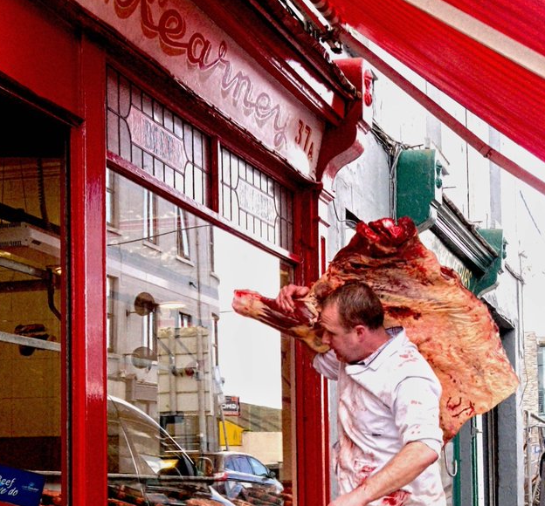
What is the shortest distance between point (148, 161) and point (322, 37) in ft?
8.56

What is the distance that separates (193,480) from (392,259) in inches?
91.0

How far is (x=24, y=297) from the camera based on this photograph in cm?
586

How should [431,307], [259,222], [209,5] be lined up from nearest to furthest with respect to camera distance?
1. [431,307]
2. [209,5]
3. [259,222]

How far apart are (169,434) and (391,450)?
2.29m

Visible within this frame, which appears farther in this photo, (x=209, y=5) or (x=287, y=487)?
(x=287, y=487)

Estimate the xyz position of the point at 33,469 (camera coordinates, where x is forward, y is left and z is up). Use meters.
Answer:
(5.67, 1.11, -1.01)

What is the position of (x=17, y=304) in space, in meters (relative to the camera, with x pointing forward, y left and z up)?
(5.87, 1.21, -0.25)

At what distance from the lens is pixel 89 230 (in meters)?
5.70

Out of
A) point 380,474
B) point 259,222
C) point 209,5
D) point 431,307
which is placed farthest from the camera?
point 259,222

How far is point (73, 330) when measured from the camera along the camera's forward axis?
554 centimetres

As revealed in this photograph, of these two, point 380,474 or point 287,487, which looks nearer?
point 380,474

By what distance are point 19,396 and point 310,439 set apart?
3.14m

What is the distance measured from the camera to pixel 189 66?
683 centimetres

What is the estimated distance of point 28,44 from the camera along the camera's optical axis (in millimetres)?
5262

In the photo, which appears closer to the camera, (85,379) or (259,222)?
(85,379)

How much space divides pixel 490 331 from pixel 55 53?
2282 mm

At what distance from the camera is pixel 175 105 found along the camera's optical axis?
22.5ft

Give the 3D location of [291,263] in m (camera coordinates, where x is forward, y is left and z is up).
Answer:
(8.64, -0.13, -0.08)

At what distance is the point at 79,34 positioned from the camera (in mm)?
5779

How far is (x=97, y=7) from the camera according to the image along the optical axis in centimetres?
582

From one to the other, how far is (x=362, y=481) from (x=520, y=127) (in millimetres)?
4127

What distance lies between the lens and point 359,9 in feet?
24.6
